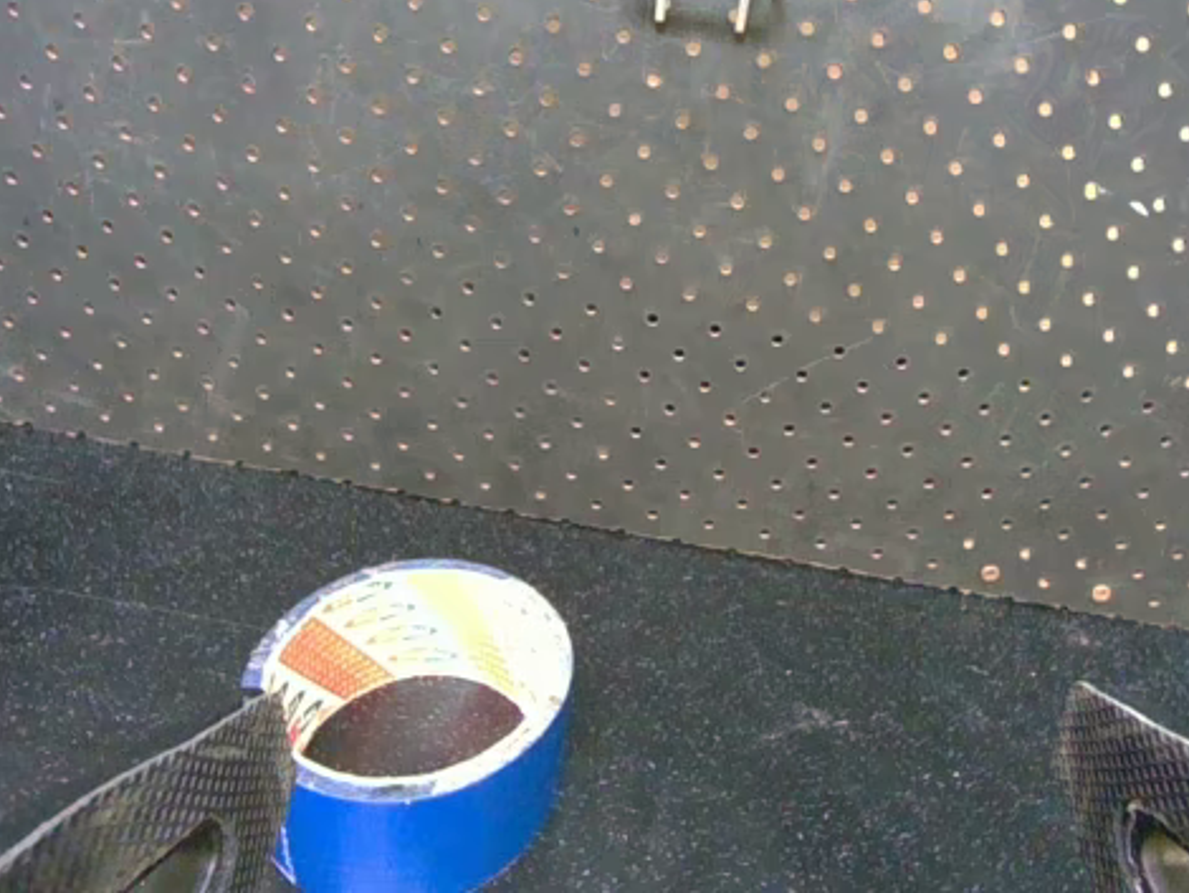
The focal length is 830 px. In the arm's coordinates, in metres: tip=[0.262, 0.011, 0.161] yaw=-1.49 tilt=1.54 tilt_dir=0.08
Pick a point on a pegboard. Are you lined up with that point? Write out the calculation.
Pegboard: pixel (947, 284)
Where the gripper would land if it went straight down: below the image
Offset right in the image ≈ 0.102 m
Offset up in the image ≈ 0.237 m
Image right, in the arm's axes = (cos(yaw), sin(yaw)) = (cos(-1.49), sin(-1.49)) = (0.081, -0.997)
Image up, in the arm's axes = (-sin(yaw), cos(yaw)) = (0.997, 0.081)
Move = offset right · image right + offset up · image up = 0.102 · (0.081, -0.997) + 0.237 · (0.997, 0.081) = (0.245, -0.082) m
Goal = tip + move = (0.262, 0.011) + (0.245, -0.082) = (0.507, -0.071) m
Distance to move = √(0.245² + (-0.082)²) = 0.258 m
Lined up (within 0.02 m)? 0.258 ≥ 0.02, so no
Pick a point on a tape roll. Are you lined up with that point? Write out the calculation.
Tape roll: pixel (418, 628)
Where the gripper would land if it went straight down: below the image
Offset right in the image ≈ -0.070 m
Offset up in the image ≈ 0.136 m
Image right, in the arm's axes = (cos(yaw), sin(yaw)) = (cos(-1.49), sin(-1.49)) = (0.081, -0.997)
Image up, in the arm's axes = (-sin(yaw), cos(yaw)) = (0.997, 0.081)
Move = offset right · image right + offset up · image up = -0.070 · (0.081, -0.997) + 0.136 · (0.997, 0.081) = (0.130, 0.081) m
Goal = tip + move = (0.262, 0.011) + (0.130, 0.081) = (0.392, 0.092) m
Distance to move = √(0.130² + 0.081²) = 0.153 m
Lined up (within 0.02 m)? 0.153 ≥ 0.02, so no
